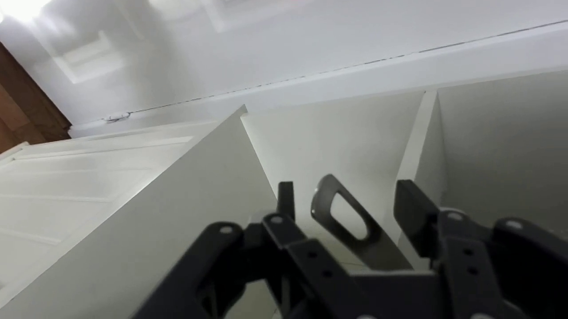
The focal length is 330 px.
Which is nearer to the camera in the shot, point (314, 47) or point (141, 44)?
point (314, 47)

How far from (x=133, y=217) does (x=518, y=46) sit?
500 millimetres

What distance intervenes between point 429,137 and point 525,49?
0.27 m

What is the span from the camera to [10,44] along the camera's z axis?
0.87m

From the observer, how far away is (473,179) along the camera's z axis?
1.197 ft

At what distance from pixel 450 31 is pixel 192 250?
1.531ft

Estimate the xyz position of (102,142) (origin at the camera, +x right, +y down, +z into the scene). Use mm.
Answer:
(-336, -36, 596)

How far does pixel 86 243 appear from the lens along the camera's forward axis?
0.28 metres

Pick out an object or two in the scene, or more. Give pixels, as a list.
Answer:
- handle (385, 254)

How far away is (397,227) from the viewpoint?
19.0 cm

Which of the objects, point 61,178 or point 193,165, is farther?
point 61,178

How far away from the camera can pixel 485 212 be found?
15.05 inches

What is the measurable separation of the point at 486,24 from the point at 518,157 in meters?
0.20

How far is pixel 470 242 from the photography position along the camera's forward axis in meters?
0.10

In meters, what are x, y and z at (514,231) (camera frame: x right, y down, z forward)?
(0.079, 0.024, 0.113)

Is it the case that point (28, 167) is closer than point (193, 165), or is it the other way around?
point (193, 165)

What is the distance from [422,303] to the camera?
0.278 ft

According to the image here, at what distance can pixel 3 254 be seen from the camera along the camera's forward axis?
33.5 cm
